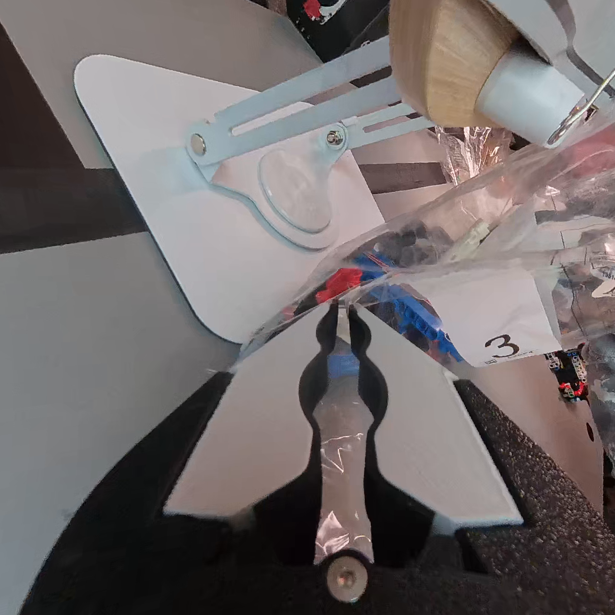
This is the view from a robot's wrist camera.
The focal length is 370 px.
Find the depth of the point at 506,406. 0.41m.
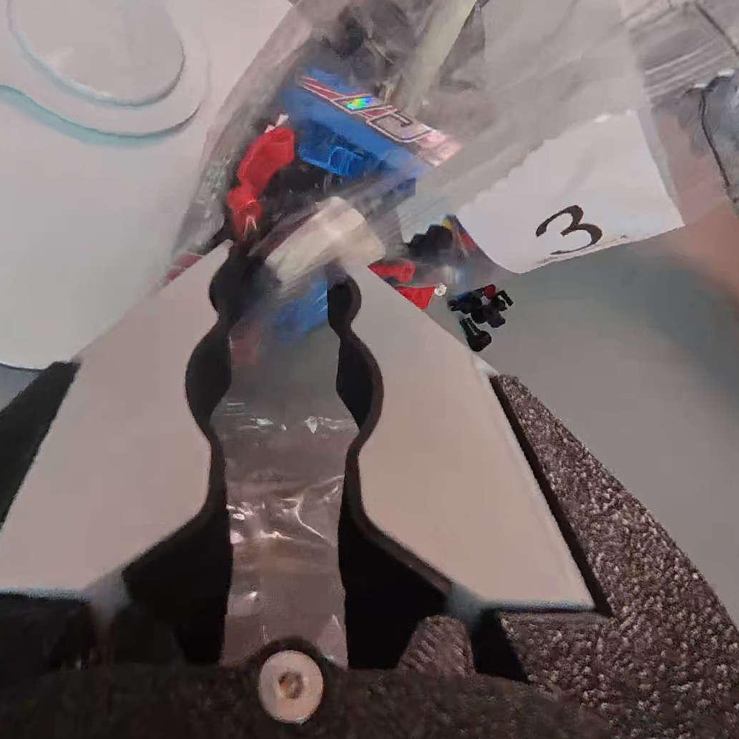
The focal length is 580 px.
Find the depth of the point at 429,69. 0.11m.
